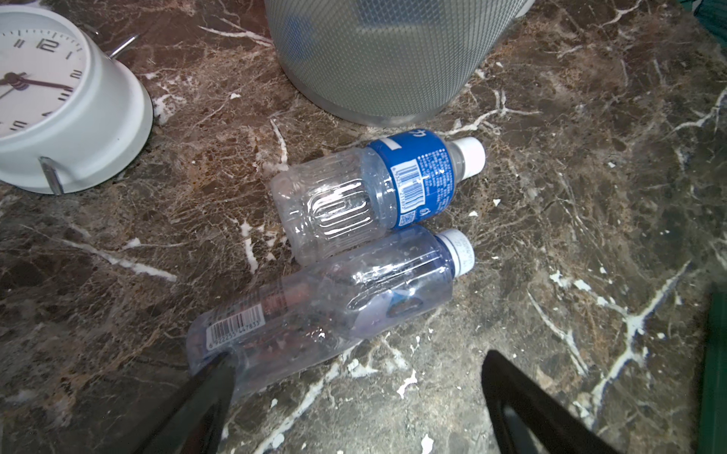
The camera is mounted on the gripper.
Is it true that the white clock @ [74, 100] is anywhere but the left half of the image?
No.
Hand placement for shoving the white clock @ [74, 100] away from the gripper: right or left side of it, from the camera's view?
Right.
